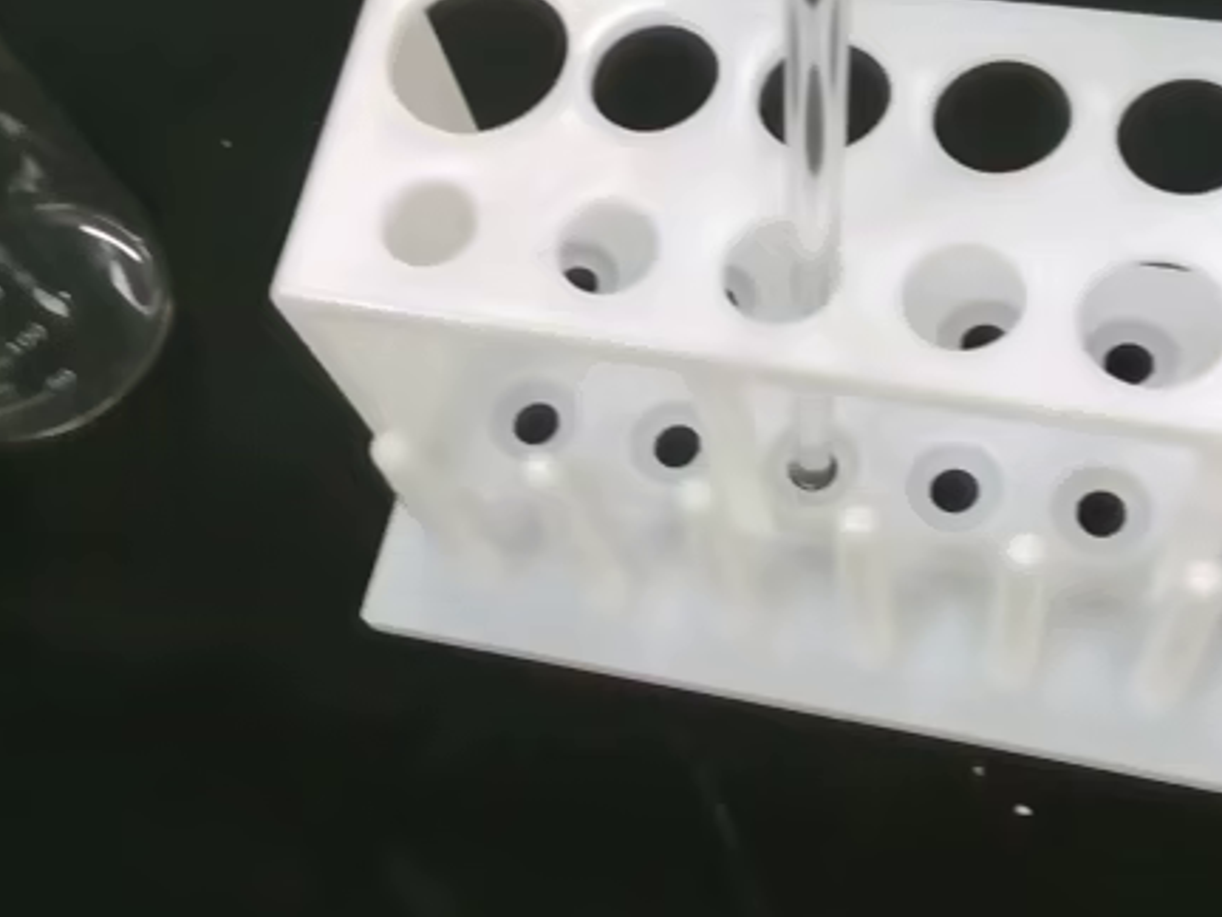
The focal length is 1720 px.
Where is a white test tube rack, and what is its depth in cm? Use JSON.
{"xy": [1195, 505], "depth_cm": 27.8}
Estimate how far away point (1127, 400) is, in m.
0.25
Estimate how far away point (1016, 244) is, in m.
0.26
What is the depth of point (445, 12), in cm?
30.2
